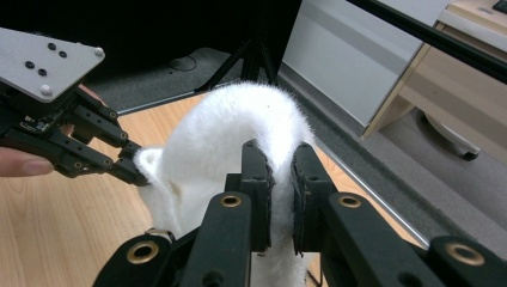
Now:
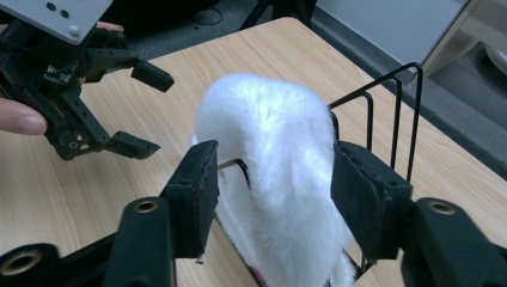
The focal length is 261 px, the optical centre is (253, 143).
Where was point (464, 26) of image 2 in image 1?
[402, 92]
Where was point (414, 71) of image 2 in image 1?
[365, 124]
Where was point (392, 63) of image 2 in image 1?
[347, 117]
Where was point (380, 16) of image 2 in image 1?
[336, 76]
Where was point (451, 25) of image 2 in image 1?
[392, 90]
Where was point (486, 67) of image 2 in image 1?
[424, 125]
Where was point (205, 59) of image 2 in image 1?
[169, 118]
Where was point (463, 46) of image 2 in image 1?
[405, 106]
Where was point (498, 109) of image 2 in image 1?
[434, 162]
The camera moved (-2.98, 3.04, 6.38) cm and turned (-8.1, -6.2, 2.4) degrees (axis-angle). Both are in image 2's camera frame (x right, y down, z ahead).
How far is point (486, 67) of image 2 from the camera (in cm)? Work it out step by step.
Same point in image 1: (424, 125)
Lens distortion: small
With the camera's turn undone = (424, 125) rotated by (8.1, 6.2, -2.4) degrees = (471, 75)
Parallax in x = 471 - 486 = -15 px
Pixels from centre = 471 - 253 = 218 px
Depth = (focal length * move right - pixels from centre * move ahead) / parallax = (261 * (-2.98) - 218 * 6.38) / (-15) = (-777.78 - 1390.84) / (-15) = -2168.62 / (-15) = 144.6 cm
